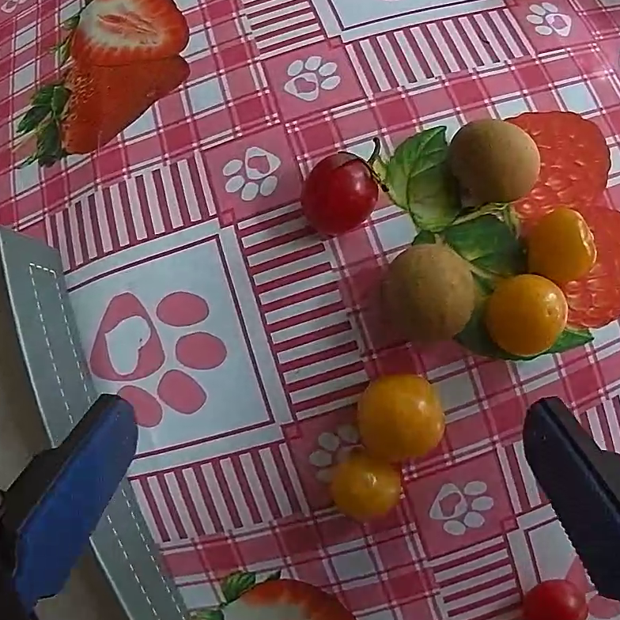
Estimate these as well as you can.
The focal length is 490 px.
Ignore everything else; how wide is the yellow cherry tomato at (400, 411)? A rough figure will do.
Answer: ~22 mm
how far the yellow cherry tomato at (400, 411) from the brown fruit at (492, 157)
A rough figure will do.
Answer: ~74 mm
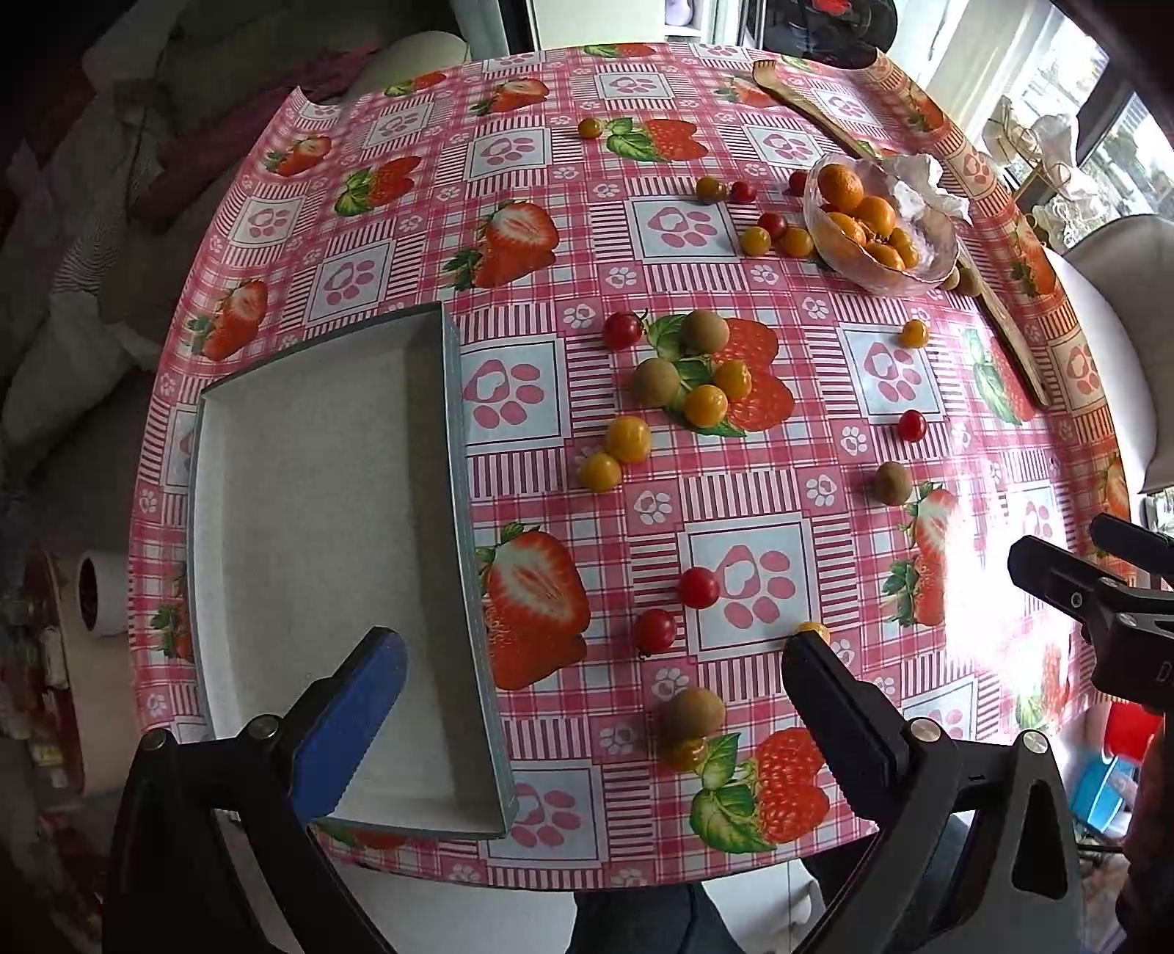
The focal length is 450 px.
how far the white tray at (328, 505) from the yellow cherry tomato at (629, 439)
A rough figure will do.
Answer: ~184 mm
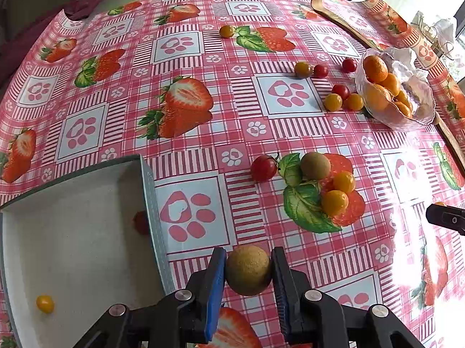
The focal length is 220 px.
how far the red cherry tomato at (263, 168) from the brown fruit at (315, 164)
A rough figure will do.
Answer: ~46 mm
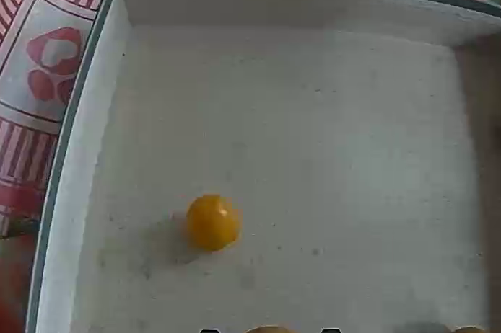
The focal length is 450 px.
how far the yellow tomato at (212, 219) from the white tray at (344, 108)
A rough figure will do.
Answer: ~80 mm
